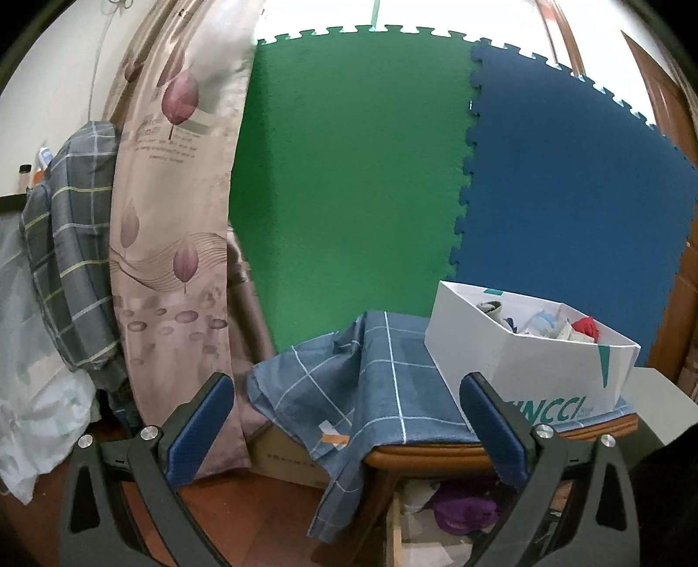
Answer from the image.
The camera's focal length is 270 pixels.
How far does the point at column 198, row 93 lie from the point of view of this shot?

39.1 centimeters

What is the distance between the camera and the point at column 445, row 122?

50.1 centimeters

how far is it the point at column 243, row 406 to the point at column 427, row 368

41.6 centimeters

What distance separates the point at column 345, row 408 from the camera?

53.0 centimeters

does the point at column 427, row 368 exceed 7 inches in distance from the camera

yep

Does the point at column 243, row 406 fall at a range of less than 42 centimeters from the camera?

nope

